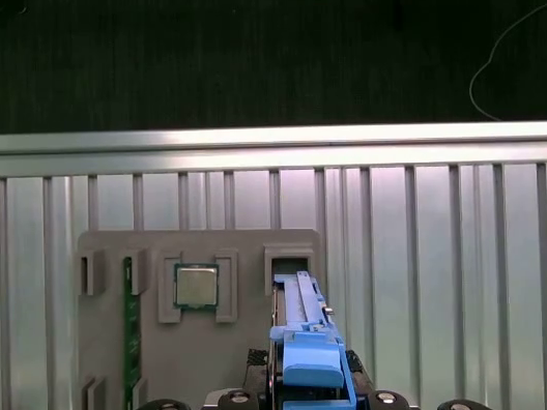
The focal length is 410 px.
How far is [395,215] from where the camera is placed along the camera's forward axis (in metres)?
0.360

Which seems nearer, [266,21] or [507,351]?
[507,351]

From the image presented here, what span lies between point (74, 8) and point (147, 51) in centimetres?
24.6

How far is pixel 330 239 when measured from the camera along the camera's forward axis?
360mm

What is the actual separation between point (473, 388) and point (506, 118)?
3.459 ft

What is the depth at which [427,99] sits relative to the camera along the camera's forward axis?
1179mm

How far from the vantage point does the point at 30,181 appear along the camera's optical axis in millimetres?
356

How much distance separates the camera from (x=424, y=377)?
362 mm

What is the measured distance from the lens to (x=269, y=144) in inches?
14.04

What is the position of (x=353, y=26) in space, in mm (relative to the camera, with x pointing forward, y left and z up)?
(1172, -235, 522)

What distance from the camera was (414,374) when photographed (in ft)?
1.187

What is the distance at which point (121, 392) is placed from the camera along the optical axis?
0.350 meters

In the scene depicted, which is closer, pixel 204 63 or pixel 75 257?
pixel 75 257

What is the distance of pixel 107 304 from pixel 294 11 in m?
1.061

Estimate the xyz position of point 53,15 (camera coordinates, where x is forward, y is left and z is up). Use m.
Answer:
(1.159, 0.633, 0.546)

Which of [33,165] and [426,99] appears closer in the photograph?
[33,165]

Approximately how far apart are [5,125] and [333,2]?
3.308ft

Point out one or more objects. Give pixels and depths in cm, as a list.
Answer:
- green memory stick [130,333]: 33.4 cm
- fixture [198,353]: 35.1 cm
- processor [198,285]: 33.8 cm
- disk [310,369]: 12.3 cm
